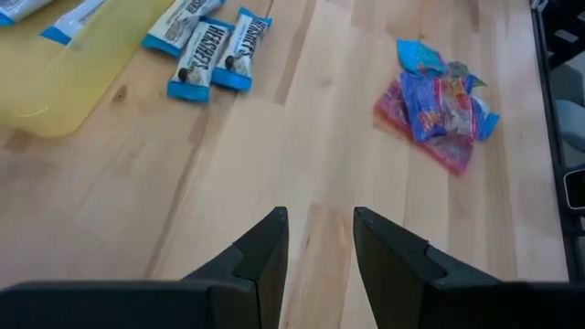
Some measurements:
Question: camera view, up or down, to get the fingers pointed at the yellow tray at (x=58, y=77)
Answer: up

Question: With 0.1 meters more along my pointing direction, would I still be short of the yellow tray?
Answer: no

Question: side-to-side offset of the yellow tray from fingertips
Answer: left: 0.148 meters

